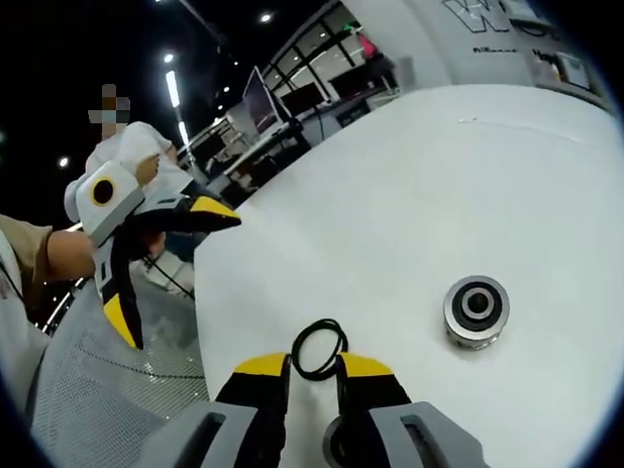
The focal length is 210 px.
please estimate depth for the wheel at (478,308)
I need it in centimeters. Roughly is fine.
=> 8cm
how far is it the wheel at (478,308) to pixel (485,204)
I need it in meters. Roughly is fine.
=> 0.12m
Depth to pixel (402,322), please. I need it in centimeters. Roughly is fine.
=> 12cm
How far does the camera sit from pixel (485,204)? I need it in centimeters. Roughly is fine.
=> 15cm
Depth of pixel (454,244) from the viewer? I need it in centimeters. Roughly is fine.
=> 14cm
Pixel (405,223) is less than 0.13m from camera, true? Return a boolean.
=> false
